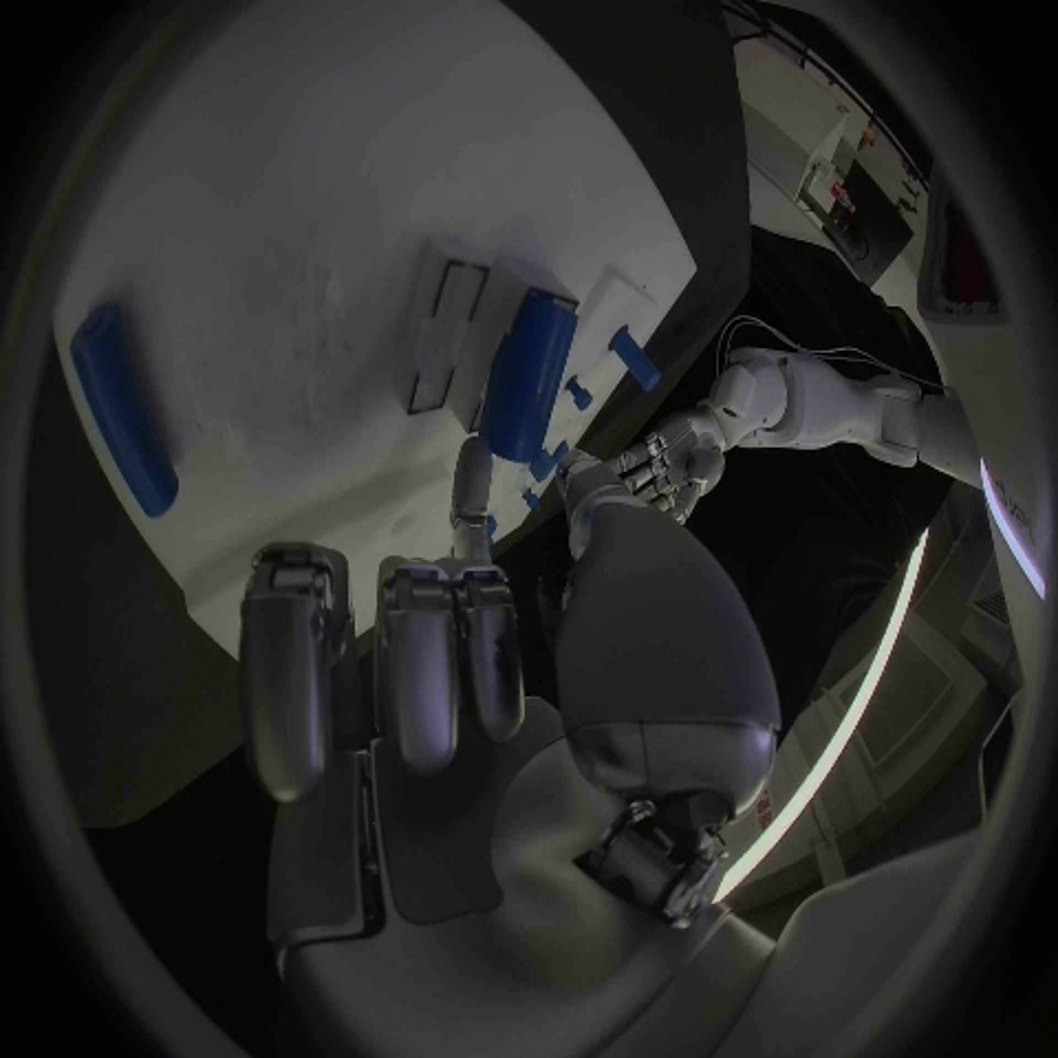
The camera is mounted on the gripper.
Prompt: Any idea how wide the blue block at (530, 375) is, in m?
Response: 0.030 metres

